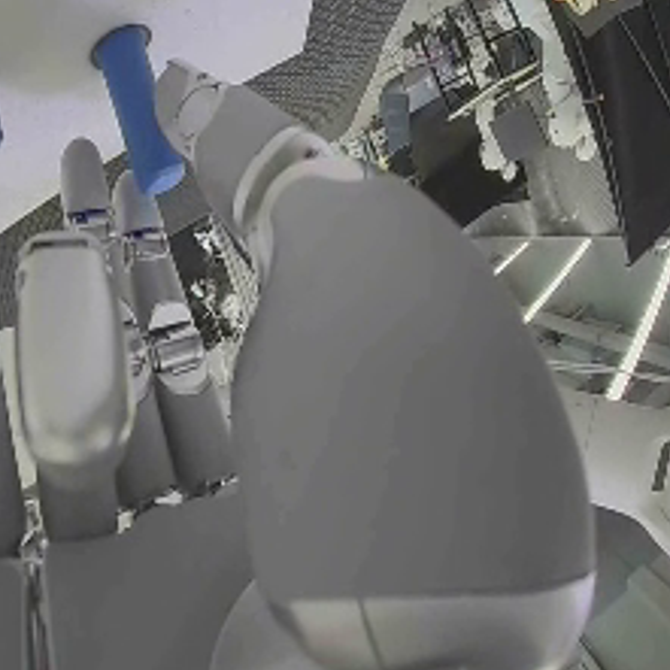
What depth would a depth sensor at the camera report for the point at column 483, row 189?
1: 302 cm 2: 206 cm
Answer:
1
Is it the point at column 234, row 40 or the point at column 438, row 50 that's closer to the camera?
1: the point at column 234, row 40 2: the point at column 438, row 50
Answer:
1
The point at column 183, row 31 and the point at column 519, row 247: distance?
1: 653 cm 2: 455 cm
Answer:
2
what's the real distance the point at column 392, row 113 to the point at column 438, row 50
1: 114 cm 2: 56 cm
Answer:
2
